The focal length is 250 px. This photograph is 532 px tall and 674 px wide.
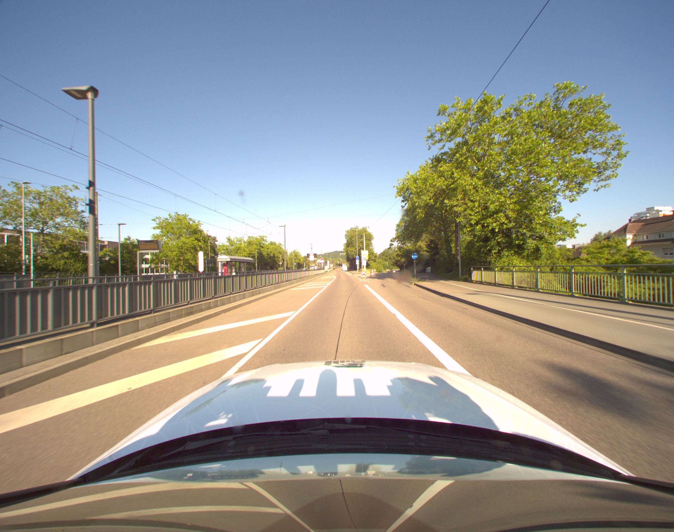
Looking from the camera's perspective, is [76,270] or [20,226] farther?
[76,270]

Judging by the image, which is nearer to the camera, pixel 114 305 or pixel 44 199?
pixel 114 305

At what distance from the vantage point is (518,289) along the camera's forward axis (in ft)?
46.0

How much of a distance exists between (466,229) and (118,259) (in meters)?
44.5

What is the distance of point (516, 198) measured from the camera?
50.4ft

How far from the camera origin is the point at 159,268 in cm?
4516

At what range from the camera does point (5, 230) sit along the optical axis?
25.6 metres

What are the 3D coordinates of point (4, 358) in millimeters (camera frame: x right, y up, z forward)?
(-4597, -1272, 3440)

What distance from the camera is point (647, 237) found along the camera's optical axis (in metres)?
47.1

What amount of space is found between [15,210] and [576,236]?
46.2 m

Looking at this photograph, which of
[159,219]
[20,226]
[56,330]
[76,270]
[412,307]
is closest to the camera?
[56,330]

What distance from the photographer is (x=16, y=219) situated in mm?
24576

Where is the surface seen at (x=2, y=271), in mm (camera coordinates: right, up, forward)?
(-32166, -633, 23886)

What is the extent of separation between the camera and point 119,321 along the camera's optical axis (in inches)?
212

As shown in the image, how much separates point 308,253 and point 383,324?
30684 mm

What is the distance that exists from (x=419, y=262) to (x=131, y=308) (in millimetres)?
60967

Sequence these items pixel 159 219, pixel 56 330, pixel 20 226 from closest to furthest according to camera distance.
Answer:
pixel 56 330
pixel 20 226
pixel 159 219

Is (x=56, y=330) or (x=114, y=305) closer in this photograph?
(x=56, y=330)

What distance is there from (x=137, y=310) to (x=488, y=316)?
31.4 ft

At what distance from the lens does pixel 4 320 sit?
11.6 ft

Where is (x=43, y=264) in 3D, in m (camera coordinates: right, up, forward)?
(-30.34, -0.04, 25.62)

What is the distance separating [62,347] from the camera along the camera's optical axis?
415cm

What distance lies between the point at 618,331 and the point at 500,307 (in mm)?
3424
